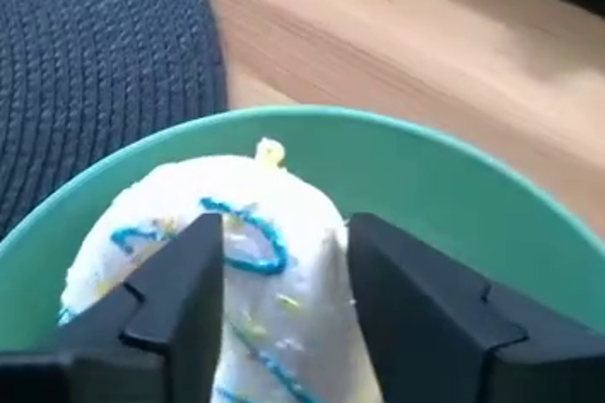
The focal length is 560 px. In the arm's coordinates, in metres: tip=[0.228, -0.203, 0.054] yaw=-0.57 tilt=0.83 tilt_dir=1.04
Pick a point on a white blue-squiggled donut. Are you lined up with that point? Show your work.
White blue-squiggled donut: pixel (258, 260)
Spot straight below the gripper: (296, 234)
Gap right in the image ≈ -0.007 m
Gap up in the image ≈ -0.006 m
Image right, in the arm's axes = (cos(yaw), sin(yaw)) = (cos(-0.57), sin(-0.57)) = (0.842, -0.540)
Image up, in the arm's axes = (-sin(yaw), cos(yaw)) = (0.540, 0.842)
Move = gap right × image right + gap up × image up = -0.007 × (0.842, -0.540) + (-0.006) × (0.540, 0.842) = (-0.009, -0.001) m
Target = tip + move = (0.228, -0.203) + (-0.009, -0.001) = (0.219, -0.204) m
Length of the move = √((-0.009)² + (-0.001)²) = 0.009 m
Lined up (within 0.02 m)? 0.009 < 0.02, so yes
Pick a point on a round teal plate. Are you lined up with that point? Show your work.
Round teal plate: pixel (489, 216)
Spot straight below the gripper: (296, 234)
Gap right in the image ≈ 0.063 m
Gap up in the image ≈ 0.024 m
Image right, in the arm's axes = (cos(yaw), sin(yaw)) = (cos(-0.57), sin(-0.57)) = (0.842, -0.540)
Image up, in the arm's axes = (-sin(yaw), cos(yaw)) = (0.540, 0.842)
Move = gap right × image right + gap up × image up = 0.063 × (0.842, -0.540) + 0.024 × (0.540, 0.842) = (0.066, -0.014) m
Target = tip + move = (0.228, -0.203) + (0.066, -0.014) = (0.294, -0.217) m
Length of the move = √(0.066² + (-0.014)²) = 0.067 m
Lined up (within 0.02 m)? 0.067 ≥ 0.02, so no
